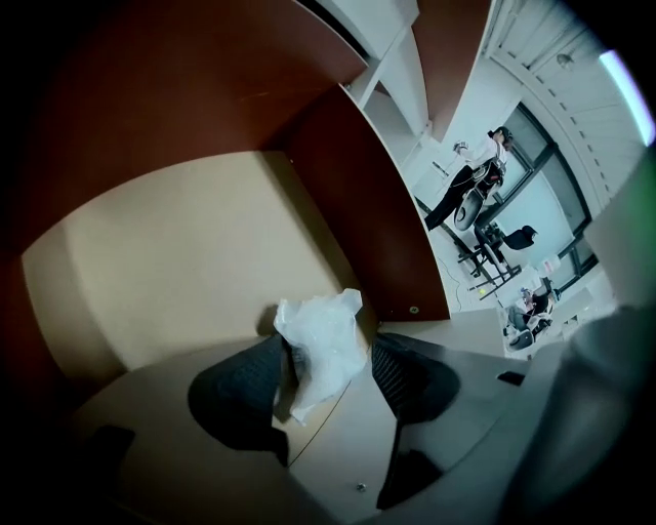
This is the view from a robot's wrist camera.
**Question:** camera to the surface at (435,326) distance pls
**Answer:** That's 17.4 cm.

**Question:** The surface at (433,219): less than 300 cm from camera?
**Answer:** yes

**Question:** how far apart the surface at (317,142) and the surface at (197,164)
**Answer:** Around 11.8 cm.

